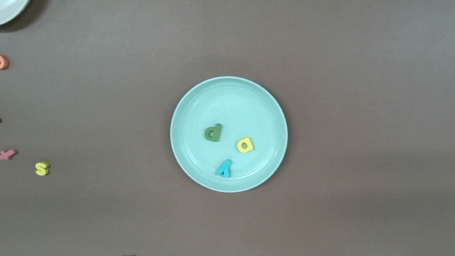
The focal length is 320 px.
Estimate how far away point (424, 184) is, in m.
0.574
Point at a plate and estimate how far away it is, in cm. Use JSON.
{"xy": [232, 101], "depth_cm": 54.8}
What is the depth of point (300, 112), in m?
0.554
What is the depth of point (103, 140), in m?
0.577
